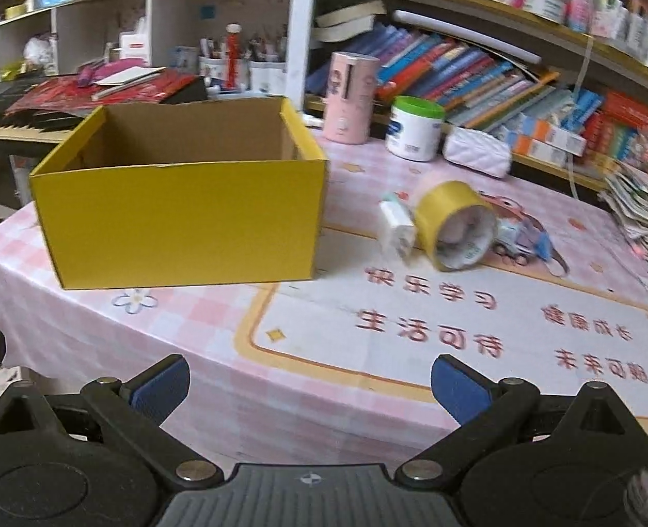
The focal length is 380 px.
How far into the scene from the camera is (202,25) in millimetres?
952

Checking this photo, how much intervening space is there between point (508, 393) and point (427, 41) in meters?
0.804

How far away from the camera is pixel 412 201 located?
1.490 ft

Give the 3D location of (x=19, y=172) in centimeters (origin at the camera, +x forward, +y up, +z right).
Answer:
(115.0, 36.6, -120.2)

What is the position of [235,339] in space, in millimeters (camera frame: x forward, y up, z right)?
(296, -60, -70)

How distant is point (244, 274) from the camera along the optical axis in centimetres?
34.2

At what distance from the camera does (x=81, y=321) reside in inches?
12.04

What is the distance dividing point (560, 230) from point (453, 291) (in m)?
0.309

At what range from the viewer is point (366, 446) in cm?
27.7

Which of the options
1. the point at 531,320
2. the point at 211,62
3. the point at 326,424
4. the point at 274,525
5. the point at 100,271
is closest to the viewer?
the point at 274,525

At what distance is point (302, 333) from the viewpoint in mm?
312

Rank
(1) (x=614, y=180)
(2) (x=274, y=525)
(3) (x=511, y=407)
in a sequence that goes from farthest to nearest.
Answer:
(1) (x=614, y=180), (3) (x=511, y=407), (2) (x=274, y=525)

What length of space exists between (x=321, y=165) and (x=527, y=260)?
0.307 m

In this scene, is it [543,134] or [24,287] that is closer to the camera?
[24,287]

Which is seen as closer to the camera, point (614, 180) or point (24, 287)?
point (24, 287)

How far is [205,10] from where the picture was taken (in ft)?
3.062

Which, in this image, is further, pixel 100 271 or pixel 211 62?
pixel 211 62

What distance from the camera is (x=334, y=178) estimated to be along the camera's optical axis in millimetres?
558

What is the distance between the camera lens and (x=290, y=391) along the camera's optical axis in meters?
0.269

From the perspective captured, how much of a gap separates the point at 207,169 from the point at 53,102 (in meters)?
0.667

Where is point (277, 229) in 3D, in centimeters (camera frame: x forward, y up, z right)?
(32.1, 2.8, -3.9)

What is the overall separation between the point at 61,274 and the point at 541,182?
33.19 inches

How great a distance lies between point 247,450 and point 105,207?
0.251m
